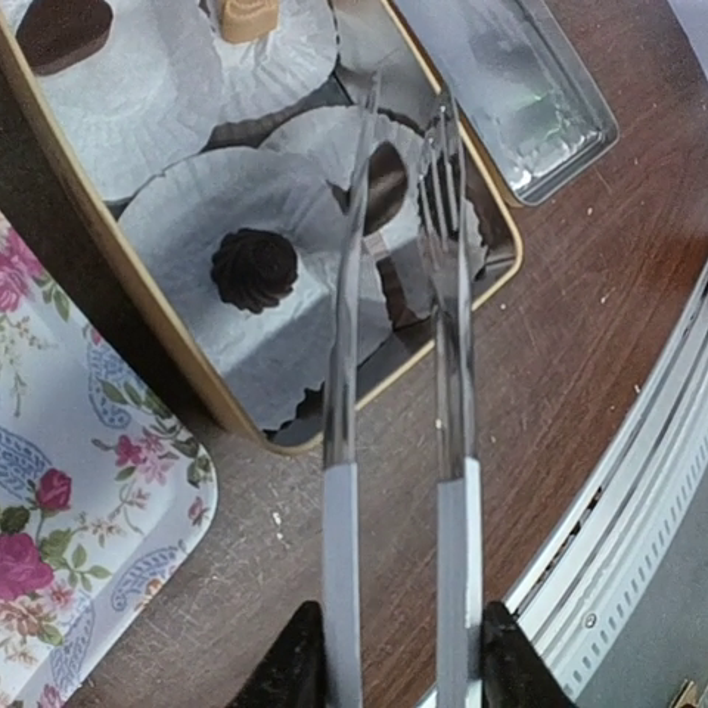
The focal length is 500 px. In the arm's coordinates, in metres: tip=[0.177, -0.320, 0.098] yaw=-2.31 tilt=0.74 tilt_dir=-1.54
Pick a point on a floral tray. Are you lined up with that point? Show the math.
Floral tray: pixel (64, 493)
Where the gripper would land, going straight down: (402, 624)
Error right in the image ≈ -0.071 m
Error up in the image ≈ 0.015 m
Image right, in the arm's axes = (cos(yaw), sin(yaw)) = (cos(-2.31), sin(-2.31)) = (-0.674, -0.739)
Image up, in the arm's axes = (-sin(yaw), cos(yaw)) = (0.739, -0.674)
Move = error right * image right + error up * image up = -0.071 * (-0.674, -0.739) + 0.015 * (0.739, -0.674) = (0.059, 0.042) m
Goal = tip + move = (0.177, -0.320) + (0.059, 0.042) = (0.236, -0.278) m
Distance to move = sqrt(0.059^2 + 0.042^2) = 0.072 m
Lined up (within 0.02 m)? 0.072 >= 0.02, so no
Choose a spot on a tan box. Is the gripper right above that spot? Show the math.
Tan box: pixel (407, 345)
Where the gripper would land, going straight down: (402, 624)
Error right in the image ≈ 0.035 m
Error up in the image ≈ 0.063 m
Image right, in the arm's axes = (cos(yaw), sin(yaw)) = (cos(-2.31), sin(-2.31)) = (-0.674, -0.739)
Image up, in the arm's axes = (-sin(yaw), cos(yaw)) = (0.739, -0.674)
Move = error right * image right + error up * image up = 0.035 * (-0.674, -0.739) + 0.063 * (0.739, -0.674) = (0.023, -0.068) m
Goal = tip + move = (0.177, -0.320) + (0.023, -0.068) = (0.200, -0.388) m
Distance to move = sqrt(0.023^2 + (-0.068)^2) = 0.072 m
Lined up (within 0.02 m)? 0.072 >= 0.02, so no
